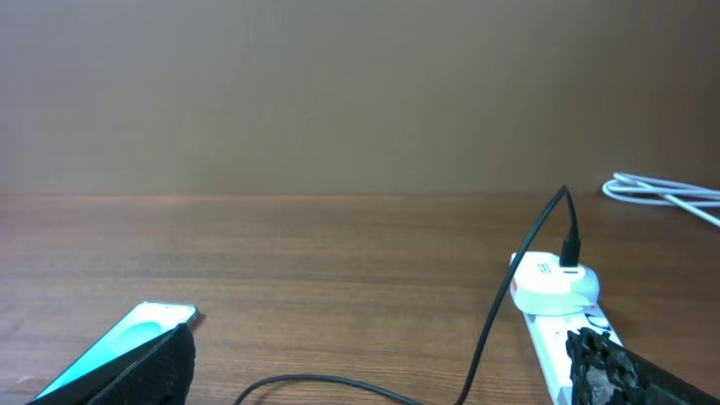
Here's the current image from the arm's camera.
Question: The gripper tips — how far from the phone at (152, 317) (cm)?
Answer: 36.4cm.

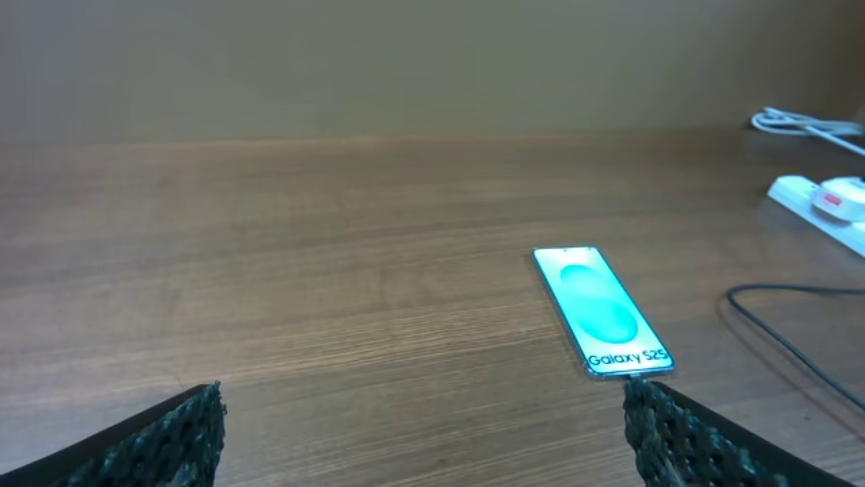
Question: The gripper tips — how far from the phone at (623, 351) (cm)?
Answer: 28.5cm.

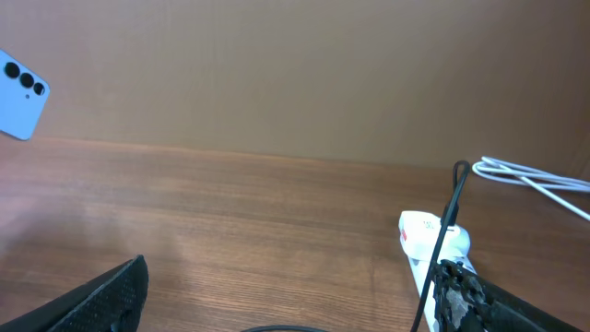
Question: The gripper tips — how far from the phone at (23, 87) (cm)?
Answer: 34.5cm.

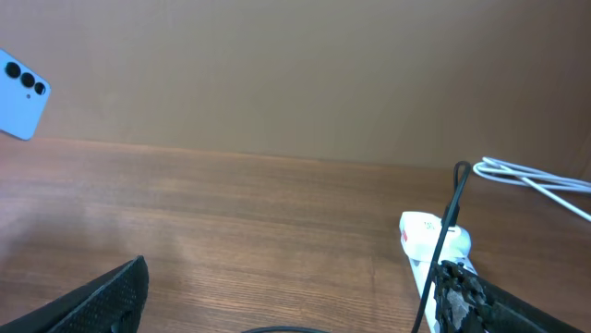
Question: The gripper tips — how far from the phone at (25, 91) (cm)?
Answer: 34.8cm.

